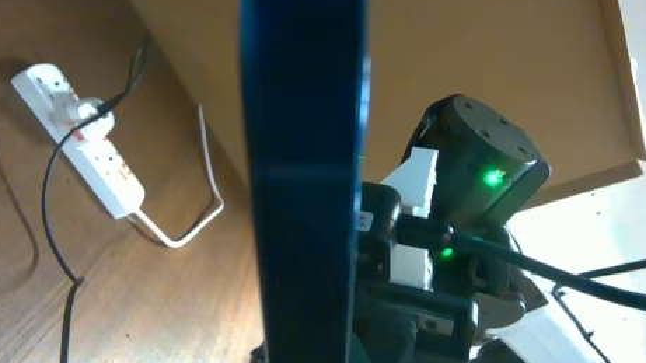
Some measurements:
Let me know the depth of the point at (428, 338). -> 212 mm.
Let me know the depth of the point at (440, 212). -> 252 mm.
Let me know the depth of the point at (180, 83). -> 924 mm.
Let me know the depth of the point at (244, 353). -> 745 mm.
